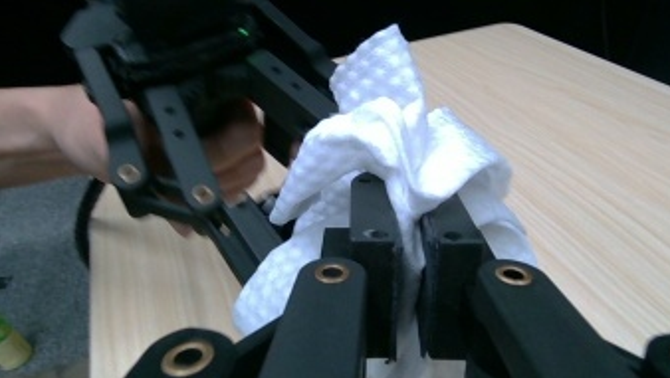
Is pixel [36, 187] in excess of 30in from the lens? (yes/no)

yes

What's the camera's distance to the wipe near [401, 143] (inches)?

about 3.5in

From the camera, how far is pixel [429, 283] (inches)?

about 3.0in

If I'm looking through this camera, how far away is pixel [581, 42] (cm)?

about 148.6cm

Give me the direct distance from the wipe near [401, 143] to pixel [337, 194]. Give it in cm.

about 2.0cm

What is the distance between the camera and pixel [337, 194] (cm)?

about 9.8cm

